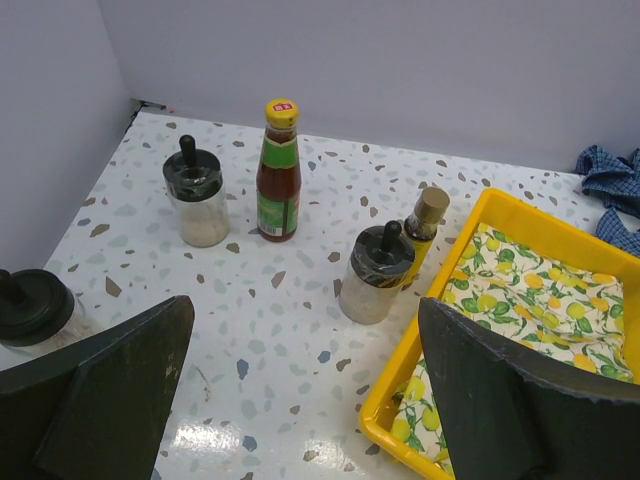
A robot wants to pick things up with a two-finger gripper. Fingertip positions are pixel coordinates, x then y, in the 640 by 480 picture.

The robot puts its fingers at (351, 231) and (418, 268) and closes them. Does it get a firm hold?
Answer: Yes

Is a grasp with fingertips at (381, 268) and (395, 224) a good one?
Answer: Yes

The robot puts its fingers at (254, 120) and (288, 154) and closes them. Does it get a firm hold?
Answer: Yes

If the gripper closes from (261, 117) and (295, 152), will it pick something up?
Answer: Yes

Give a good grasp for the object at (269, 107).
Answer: [[254, 136], [307, 139]]

